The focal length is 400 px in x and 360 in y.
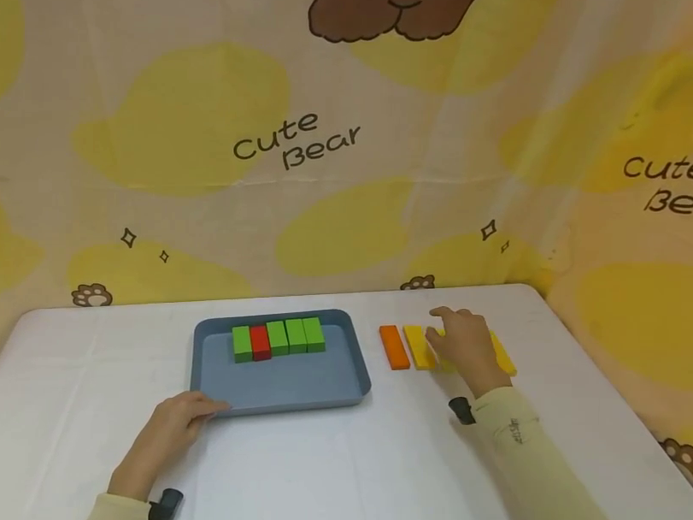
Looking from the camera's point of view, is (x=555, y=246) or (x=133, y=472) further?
(x=555, y=246)

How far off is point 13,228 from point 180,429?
41.9 cm

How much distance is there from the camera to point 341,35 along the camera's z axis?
0.499m

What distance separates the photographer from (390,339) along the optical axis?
28.65 inches

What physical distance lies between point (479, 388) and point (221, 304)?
0.475 meters

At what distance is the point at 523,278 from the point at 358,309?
1.146 feet

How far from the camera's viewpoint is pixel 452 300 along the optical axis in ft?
2.827

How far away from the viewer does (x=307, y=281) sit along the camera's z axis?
797 mm

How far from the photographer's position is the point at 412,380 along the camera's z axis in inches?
26.75

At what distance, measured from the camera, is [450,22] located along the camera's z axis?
52.0 centimetres

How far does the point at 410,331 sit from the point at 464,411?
0.196m

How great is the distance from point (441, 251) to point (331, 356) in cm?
30.6

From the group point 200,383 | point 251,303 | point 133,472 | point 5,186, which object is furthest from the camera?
point 251,303

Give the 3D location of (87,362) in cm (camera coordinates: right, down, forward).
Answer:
(-42.9, 19.0, 61.0)

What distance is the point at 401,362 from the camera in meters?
0.691

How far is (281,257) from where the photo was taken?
73.6 cm

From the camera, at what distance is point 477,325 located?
2.051 ft

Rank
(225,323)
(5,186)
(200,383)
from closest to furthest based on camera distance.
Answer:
1. (5,186)
2. (200,383)
3. (225,323)

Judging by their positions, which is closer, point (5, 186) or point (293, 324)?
point (5, 186)

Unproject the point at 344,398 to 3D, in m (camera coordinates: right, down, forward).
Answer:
(-0.004, 0.237, 0.627)

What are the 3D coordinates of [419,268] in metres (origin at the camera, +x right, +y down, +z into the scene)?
(0.138, 0.020, 0.817)

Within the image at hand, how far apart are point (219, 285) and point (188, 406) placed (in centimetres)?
31.6

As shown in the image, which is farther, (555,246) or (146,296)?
(555,246)
